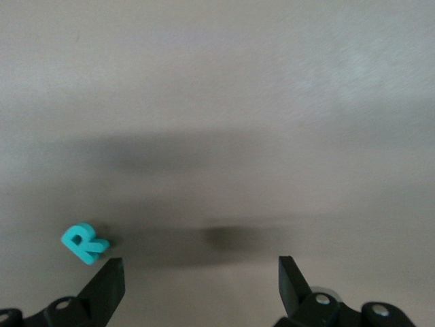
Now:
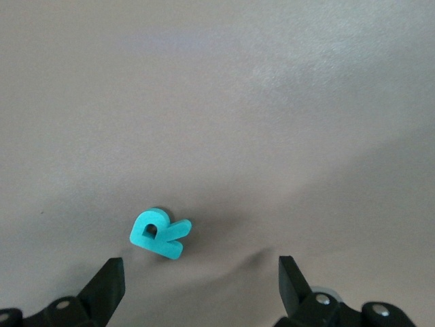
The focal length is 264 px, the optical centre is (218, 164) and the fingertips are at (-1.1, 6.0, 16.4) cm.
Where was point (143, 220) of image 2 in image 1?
[72, 230]
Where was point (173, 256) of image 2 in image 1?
[88, 262]
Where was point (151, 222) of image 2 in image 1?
[79, 234]
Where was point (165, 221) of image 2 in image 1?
[89, 236]
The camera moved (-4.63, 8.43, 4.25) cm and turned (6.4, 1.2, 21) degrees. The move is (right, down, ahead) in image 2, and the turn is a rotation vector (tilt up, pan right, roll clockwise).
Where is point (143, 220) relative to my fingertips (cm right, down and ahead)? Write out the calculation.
In image 1: (72, 230)
Lens distortion: small
Without the rotation = (72, 230) rotated by (-6.4, -1.2, -21) degrees = (99, 315)
Parallax in y = 315 - 220 = 95 px
Pixels from centre = 315 - 164 = 151 px
Depth = (focal length × move down - pixels from centre × move ahead) / parallax = (264 × 8.43 - 151 × 4.25) / 95 = (2225.52 - 641.75) / 95 = 1583.77 / 95 = 16.7 cm
Right of the camera = (x - centre x) × depth / focal length = (143 - 218) × 16.7 / 264 = -4.7 cm
Down from the camera = (y - centre y) × depth / focal length = (220 - 164) × 16.7 / 264 = 3.5 cm
Offset = (right, down, depth) - fingertips = (-4.7, 3.5, 16.7) - (-1.1, 6.0, 16.4) = (-3.6, -2.5, 0.3) cm
If I closed now, would that point be between the fingertips? no
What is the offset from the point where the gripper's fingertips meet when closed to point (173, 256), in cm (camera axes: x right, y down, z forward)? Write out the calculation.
In image 1: (88, 262)
Lens distortion: small
Without the rotation = (88, 262) rotated by (-6.4, -1.2, -21) degrees = (126, 343)
Parallax in y = 343 - 256 = 87 px
Pixels from centre = 343 - 164 = 179 px
Depth = (focal length × move down - pixels from centre × move ahead) / parallax = (264 × 8.43 - 179 × 4.25) / 87 = (2225.52 - 760.75) / 87 = 1464.77 / 87 = 16.8 cm
Right of the camera = (x - centre x) × depth / focal length = (173 - 218) × 16.8 / 264 = -2.9 cm
Down from the camera = (y - centre y) × depth / focal length = (256 - 164) × 16.8 / 264 = 5.9 cm
Offset = (right, down, depth) - fingertips = (-2.9, 5.9, 16.8) - (-1.1, 6.0, 16.4) = (-1.8, -0.1, 0.4) cm
If I closed now, would that point be between the fingertips? maybe
